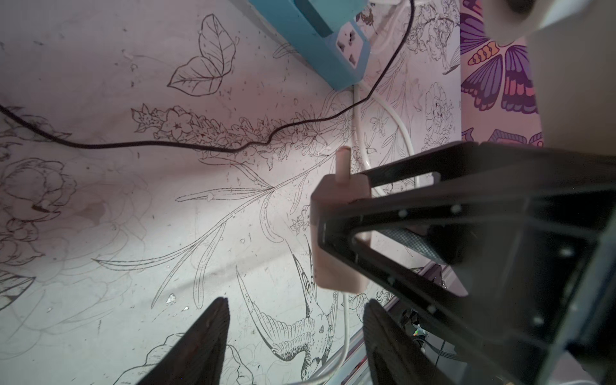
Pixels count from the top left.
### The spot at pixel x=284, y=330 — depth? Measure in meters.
From the viewpoint of this photo, the spot at pixel x=284, y=330 is 0.224 meters away.

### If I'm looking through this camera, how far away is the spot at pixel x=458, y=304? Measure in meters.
The camera is separated from the spot at pixel x=458, y=304 by 0.078 meters.

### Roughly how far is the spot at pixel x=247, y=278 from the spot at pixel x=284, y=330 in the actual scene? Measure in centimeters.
The distance separating the spot at pixel x=247, y=278 and the spot at pixel x=284, y=330 is roughly 7.5 centimeters.

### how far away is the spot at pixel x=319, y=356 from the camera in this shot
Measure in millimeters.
The spot at pixel x=319, y=356 is at a depth of 257 millimeters.

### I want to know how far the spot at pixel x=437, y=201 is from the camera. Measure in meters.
In this image, the depth of the spot at pixel x=437, y=201 is roughly 0.069 meters.

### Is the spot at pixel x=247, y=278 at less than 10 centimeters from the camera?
no

